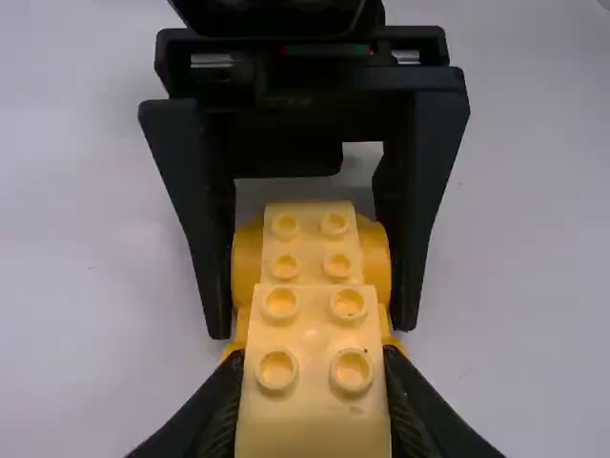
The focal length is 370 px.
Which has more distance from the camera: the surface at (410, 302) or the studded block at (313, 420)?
the surface at (410, 302)
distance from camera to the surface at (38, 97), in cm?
24.0 centimetres
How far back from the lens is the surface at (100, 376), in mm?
133 millimetres
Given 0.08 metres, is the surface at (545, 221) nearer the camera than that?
no
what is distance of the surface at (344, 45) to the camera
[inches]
4.6 inches
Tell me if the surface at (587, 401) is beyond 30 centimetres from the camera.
no
